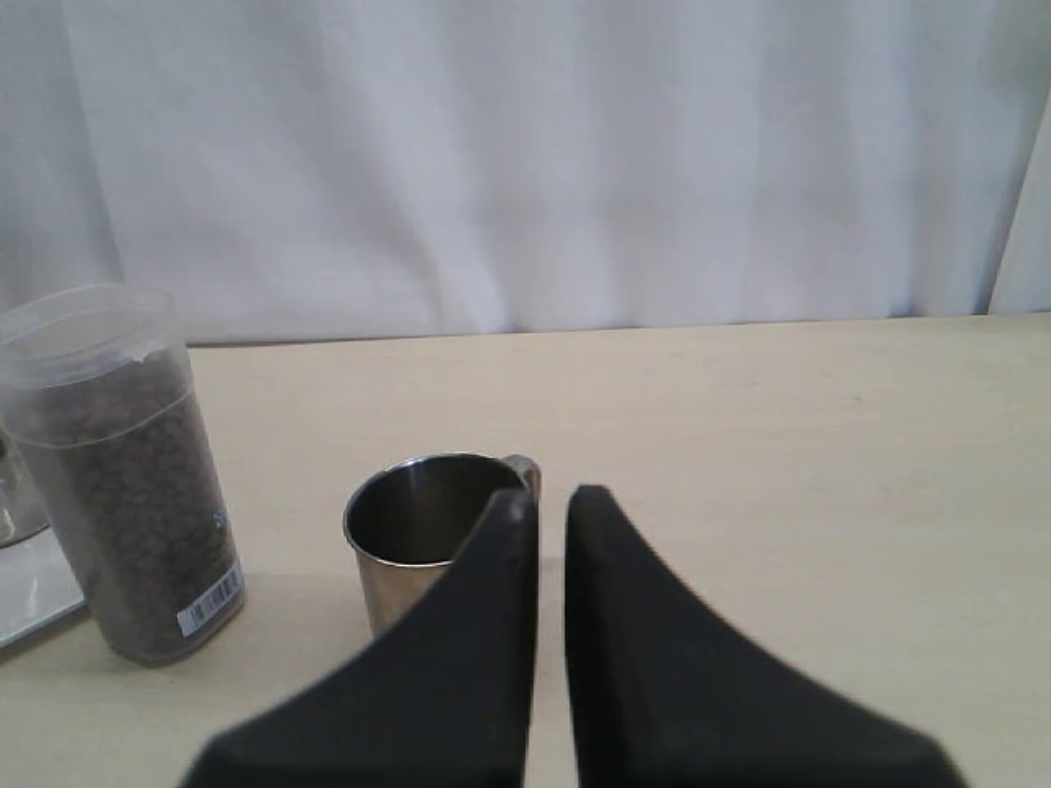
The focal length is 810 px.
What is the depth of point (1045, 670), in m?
0.34
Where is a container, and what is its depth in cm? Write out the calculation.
Pixel: (130, 475)
Endpoints: (70, 292), (162, 665)
Apparent size = sqrt((162 - 70)**2 + (665 - 292)**2) = 384 px
Physical size ~ 18.4 cm
Distance from the camera = focal length * physical size / apparent size = 810 * 18.4 / 384 = 38.8 cm
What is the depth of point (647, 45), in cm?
56.3
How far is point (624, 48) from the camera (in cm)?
56.6
